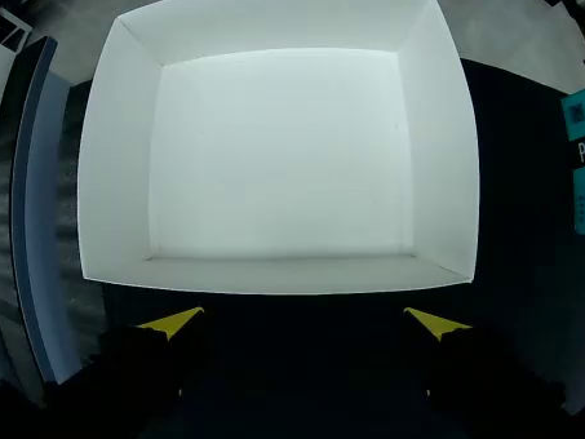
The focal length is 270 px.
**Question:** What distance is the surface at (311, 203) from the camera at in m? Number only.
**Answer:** 0.344

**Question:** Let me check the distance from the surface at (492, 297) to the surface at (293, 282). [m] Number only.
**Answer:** 0.340

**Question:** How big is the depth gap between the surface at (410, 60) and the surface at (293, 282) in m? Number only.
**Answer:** 0.055

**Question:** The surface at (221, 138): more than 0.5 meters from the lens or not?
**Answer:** no

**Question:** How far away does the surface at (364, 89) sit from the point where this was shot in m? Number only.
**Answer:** 0.336

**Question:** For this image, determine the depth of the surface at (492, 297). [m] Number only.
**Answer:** 0.338

